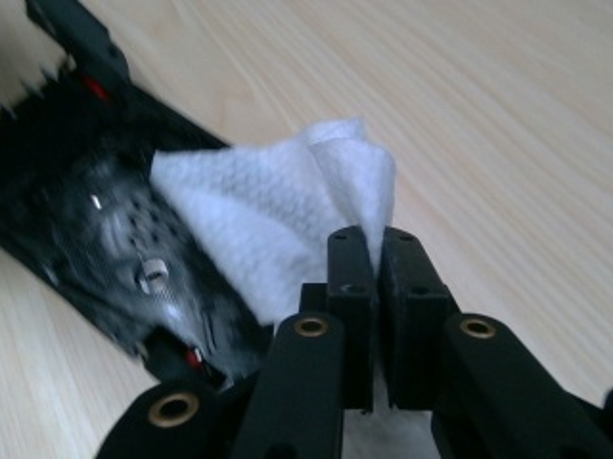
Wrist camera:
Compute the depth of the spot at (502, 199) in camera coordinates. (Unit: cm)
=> 17.8 cm
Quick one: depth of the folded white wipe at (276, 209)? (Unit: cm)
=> 9.9 cm
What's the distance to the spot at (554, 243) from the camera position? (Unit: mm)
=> 167 mm
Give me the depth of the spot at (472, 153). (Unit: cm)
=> 19.2 cm
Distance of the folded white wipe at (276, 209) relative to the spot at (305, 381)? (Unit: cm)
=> 5.1 cm
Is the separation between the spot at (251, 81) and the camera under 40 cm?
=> yes
